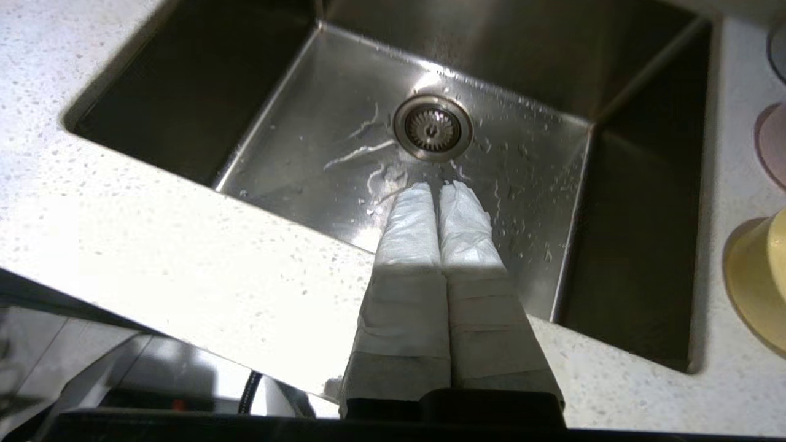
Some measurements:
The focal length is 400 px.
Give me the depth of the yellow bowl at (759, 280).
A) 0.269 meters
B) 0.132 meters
A
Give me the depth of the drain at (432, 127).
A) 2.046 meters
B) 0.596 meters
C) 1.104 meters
B
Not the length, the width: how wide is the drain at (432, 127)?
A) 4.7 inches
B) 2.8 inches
A
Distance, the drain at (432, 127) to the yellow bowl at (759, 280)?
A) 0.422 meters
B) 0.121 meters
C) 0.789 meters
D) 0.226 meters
A
